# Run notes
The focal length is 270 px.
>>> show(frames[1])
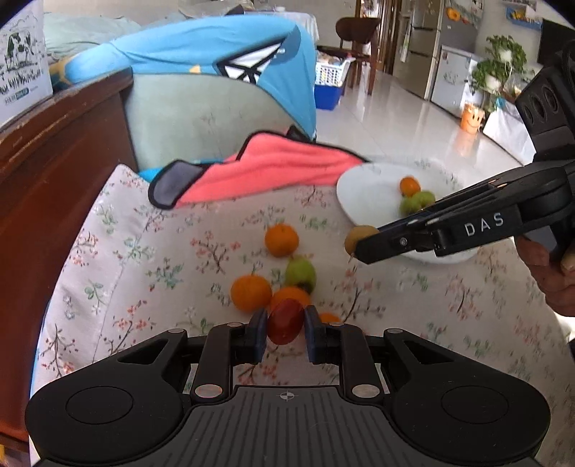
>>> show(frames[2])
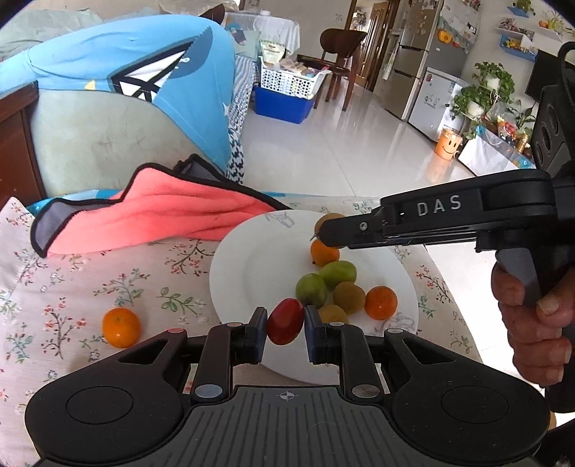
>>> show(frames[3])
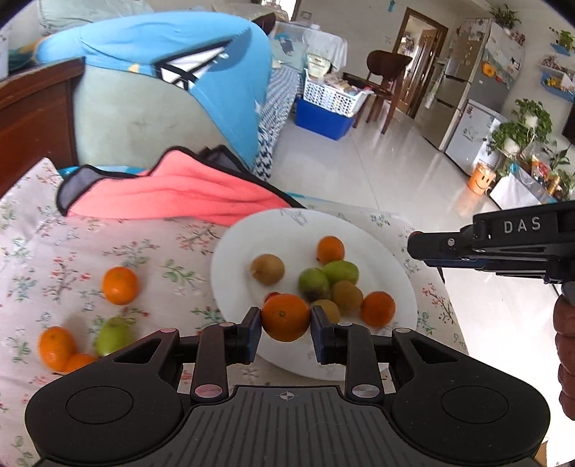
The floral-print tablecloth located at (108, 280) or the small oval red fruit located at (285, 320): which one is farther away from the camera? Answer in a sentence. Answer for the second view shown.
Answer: Of the two, the floral-print tablecloth located at (108, 280) and the small oval red fruit located at (285, 320), the farther is the floral-print tablecloth.
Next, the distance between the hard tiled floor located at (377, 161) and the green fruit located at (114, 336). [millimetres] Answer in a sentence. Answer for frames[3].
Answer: The 3D distance between the hard tiled floor located at (377, 161) and the green fruit located at (114, 336) comes to 1684 millimetres.
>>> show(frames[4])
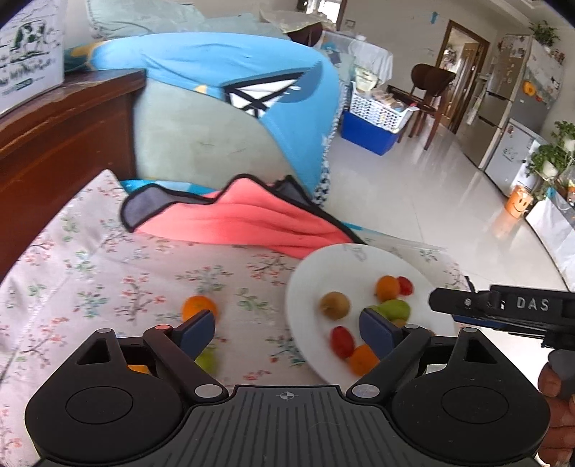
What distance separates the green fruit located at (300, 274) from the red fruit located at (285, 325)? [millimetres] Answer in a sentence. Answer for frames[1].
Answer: The direct distance between the green fruit located at (300, 274) and the red fruit located at (285, 325) works out to 83 millimetres.
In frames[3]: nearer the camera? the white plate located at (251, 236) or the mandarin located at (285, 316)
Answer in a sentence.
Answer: Comparing how far the white plate located at (251, 236) and the mandarin located at (285, 316) are from the camera, the nearer is the mandarin.
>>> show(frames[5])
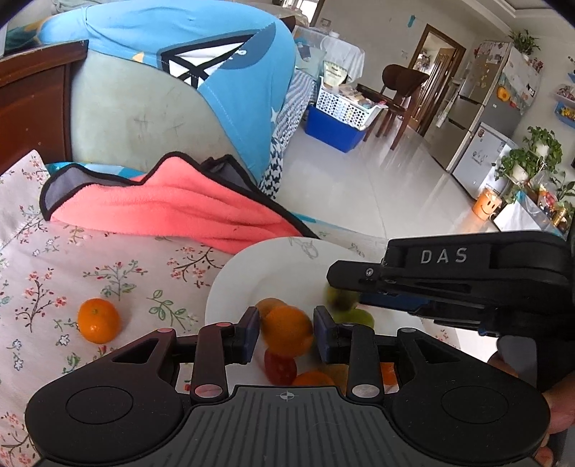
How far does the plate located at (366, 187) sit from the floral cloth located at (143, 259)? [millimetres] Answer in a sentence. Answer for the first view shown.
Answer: The floral cloth located at (143, 259) and the plate located at (366, 187) are 291 millimetres apart.
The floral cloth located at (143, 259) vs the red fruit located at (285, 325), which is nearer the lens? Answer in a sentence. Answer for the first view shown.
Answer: From the camera's viewpoint, the closer of the floral cloth located at (143, 259) and the red fruit located at (285, 325) is the red fruit.
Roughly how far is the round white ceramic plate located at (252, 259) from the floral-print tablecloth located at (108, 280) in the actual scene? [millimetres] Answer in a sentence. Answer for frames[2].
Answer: The 3D distance between the round white ceramic plate located at (252, 259) and the floral-print tablecloth located at (108, 280) comes to 147 millimetres.
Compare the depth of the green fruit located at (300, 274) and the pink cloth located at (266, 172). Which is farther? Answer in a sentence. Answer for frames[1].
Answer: Between the green fruit located at (300, 274) and the pink cloth located at (266, 172), the one lying at greater depth is the pink cloth.
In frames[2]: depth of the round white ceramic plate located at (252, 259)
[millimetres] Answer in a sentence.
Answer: Relative to the camera, the round white ceramic plate located at (252, 259) sits at a depth of 261 millimetres.
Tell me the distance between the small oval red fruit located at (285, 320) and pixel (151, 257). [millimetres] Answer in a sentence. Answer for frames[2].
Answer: The vector from the small oval red fruit located at (285, 320) to pixel (151, 257) has a length of 180 millimetres.
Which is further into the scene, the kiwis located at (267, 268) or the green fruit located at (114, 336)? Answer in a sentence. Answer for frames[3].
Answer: Comparing how far the kiwis located at (267, 268) and the green fruit located at (114, 336) are from the camera, the farther is the kiwis.
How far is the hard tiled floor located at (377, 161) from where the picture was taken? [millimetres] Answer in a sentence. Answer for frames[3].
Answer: Along the camera's viewing axis, the hard tiled floor located at (377, 161) is 1564 millimetres out.
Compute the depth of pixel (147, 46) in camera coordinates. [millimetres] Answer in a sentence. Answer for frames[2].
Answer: In camera coordinates, pixel (147, 46) has a depth of 213 millimetres.
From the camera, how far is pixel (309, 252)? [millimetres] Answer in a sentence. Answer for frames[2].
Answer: The distance between the lens and pixel (309, 252) is 288 millimetres.
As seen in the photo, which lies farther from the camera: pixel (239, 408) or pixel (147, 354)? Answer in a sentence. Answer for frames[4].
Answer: Of pixel (239, 408) and pixel (147, 354), the camera is farther from pixel (147, 354).
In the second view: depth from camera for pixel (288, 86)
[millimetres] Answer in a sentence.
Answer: Pixel (288, 86) is at a depth of 1439 millimetres.
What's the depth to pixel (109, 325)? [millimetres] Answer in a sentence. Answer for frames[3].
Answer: Seen from the camera, pixel (109, 325) lies at a depth of 152 millimetres.
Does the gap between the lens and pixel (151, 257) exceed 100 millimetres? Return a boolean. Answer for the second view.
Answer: true
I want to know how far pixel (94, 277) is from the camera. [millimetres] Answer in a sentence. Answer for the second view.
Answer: The depth of pixel (94, 277) is 213 millimetres.
